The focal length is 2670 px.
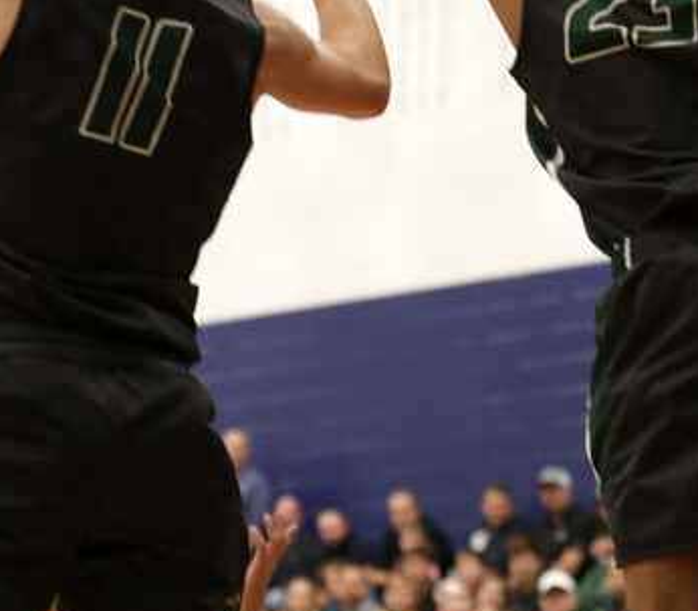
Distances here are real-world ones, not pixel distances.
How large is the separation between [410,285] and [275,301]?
1.59m

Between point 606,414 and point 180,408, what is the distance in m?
1.01

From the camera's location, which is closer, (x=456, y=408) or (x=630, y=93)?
(x=630, y=93)

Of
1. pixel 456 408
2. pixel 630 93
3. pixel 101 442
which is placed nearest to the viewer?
pixel 101 442

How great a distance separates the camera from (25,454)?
4515 mm

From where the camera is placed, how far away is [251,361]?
75.6 ft

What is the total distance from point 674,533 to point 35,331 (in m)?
1.30

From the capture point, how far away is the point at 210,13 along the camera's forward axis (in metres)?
4.81

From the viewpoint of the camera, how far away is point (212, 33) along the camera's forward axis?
480cm

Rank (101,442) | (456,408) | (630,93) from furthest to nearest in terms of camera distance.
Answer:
1. (456,408)
2. (630,93)
3. (101,442)

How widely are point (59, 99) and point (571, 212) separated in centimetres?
1643

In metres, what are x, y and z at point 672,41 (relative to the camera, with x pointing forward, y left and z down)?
(5.36, -0.65, -0.53)

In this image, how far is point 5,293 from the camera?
4.65 meters

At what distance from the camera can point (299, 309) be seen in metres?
22.8

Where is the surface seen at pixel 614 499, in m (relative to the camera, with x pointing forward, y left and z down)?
(5.19, -0.51, 0.37)

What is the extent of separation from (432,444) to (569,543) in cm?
296

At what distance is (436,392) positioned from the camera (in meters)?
21.6

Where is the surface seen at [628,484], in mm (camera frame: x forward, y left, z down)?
(5156, -536, 345)

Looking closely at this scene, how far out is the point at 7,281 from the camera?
183 inches

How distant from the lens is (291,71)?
499 centimetres

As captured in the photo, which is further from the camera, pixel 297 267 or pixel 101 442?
pixel 297 267

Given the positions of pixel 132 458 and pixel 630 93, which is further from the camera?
pixel 630 93

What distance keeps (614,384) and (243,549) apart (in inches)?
35.9
